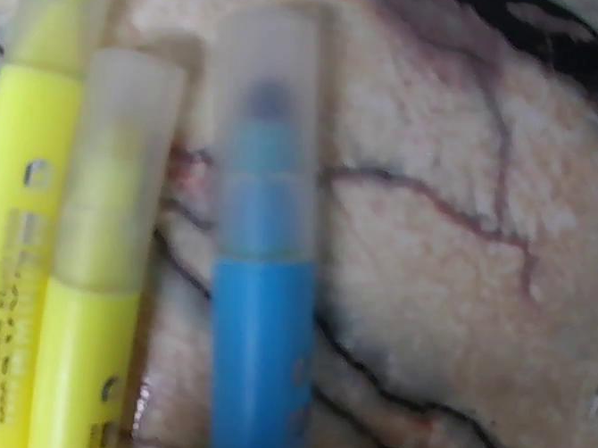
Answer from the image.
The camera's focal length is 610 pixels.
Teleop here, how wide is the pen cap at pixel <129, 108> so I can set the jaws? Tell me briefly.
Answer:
Around 1.4 cm across.
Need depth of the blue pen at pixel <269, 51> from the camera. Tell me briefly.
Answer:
9.0 cm, roughly.
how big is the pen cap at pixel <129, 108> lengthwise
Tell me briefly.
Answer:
It comes to about 3.6 cm.
